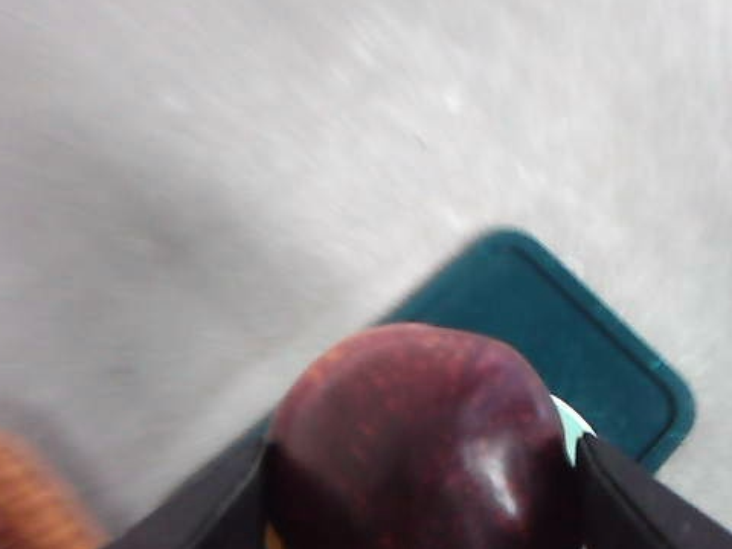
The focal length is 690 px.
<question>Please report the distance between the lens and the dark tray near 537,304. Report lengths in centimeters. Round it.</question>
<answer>41 centimeters</answer>
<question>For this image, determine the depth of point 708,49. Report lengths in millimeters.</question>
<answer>497 millimeters</answer>
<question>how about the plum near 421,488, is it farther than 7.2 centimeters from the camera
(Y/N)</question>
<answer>Y</answer>
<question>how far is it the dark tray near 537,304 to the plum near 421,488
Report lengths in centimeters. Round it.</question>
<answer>32 centimeters</answer>
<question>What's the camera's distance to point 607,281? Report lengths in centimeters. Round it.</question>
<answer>42 centimeters</answer>
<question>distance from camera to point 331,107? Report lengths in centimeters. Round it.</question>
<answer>46 centimeters</answer>
